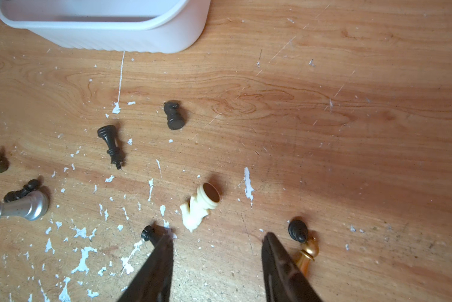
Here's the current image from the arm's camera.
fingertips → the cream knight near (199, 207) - 0.09 m
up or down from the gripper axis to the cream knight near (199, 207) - down
